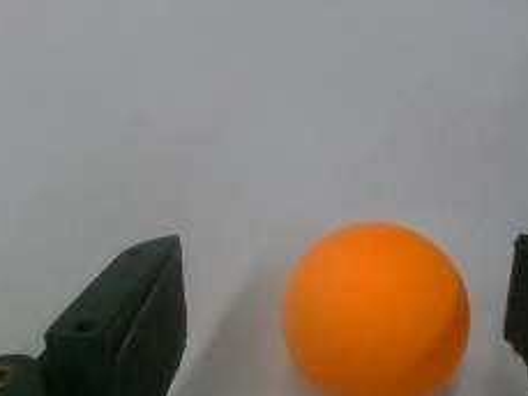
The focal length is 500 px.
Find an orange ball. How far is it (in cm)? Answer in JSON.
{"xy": [376, 311], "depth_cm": 9.2}
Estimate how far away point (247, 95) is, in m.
0.19
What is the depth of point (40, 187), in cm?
15.1
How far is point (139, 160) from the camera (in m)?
0.16
